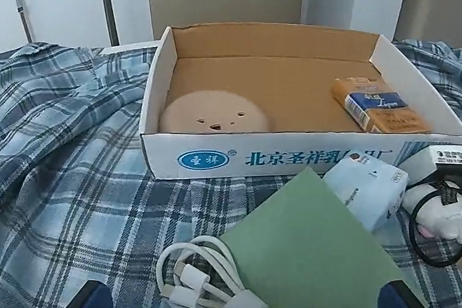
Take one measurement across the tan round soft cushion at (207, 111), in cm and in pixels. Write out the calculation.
Actual size ≈ 7.6 cm
Edges: (163, 111), (263, 111)
Size in pixels = 263 − 163 = 100 px
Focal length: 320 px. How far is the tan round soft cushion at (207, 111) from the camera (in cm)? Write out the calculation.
Distance = focal length × actual size ÷ size in pixels = 320 × 7.6 ÷ 100 = 24.3 cm
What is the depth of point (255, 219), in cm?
16.5
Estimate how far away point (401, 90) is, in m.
0.29
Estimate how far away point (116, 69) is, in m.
0.32
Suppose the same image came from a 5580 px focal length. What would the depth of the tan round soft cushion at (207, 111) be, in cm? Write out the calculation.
Distance = focal length × actual size ÷ size in pixels = 5580 × 7.6 ÷ 100 = 424.1 cm
